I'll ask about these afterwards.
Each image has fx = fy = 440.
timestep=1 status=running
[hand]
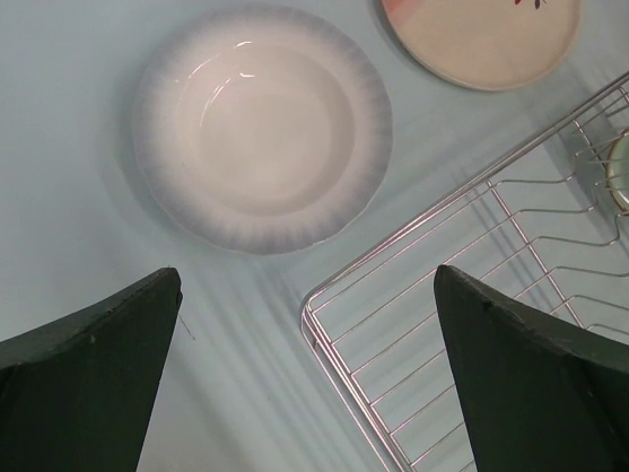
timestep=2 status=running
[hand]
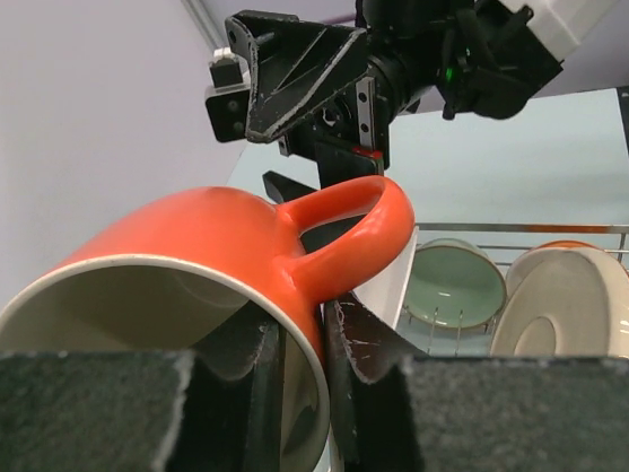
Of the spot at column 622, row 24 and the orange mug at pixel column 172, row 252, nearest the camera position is the orange mug at pixel column 172, row 252.
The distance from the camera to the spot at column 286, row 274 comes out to 0.11 meters.
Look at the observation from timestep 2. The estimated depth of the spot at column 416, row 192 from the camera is 0.70 meters.
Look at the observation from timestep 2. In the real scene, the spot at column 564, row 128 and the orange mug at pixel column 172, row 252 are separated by 0.73 meters, point to point.
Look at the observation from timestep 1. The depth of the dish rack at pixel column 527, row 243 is 0.41 meters.
